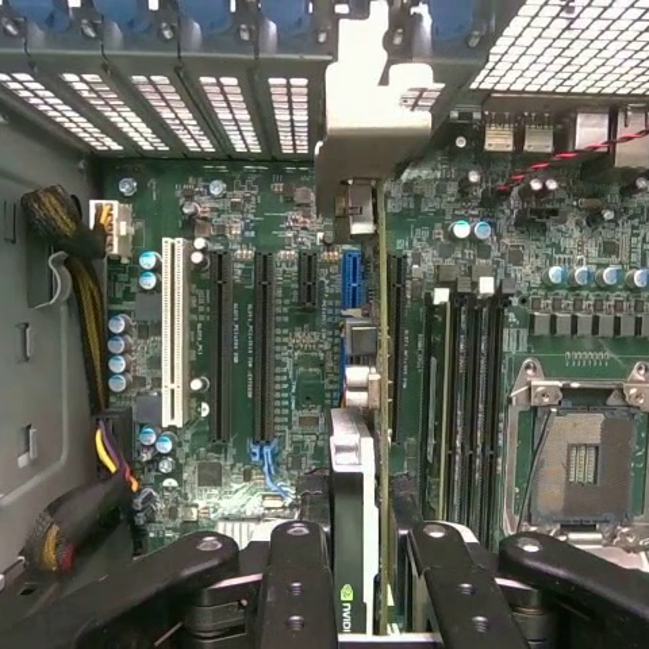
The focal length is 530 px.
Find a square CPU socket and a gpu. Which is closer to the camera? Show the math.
Square CPU socket: at (583, 461), depth: about 26.1 cm
Gpu: at (353, 519), depth: about 13.4 cm
Comparison: 13.4 < 26.1
Answer: gpu
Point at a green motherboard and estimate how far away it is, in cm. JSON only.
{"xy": [246, 203], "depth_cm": 25.0}
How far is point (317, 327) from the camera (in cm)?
25.4
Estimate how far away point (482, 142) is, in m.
0.248
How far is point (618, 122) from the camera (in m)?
0.223
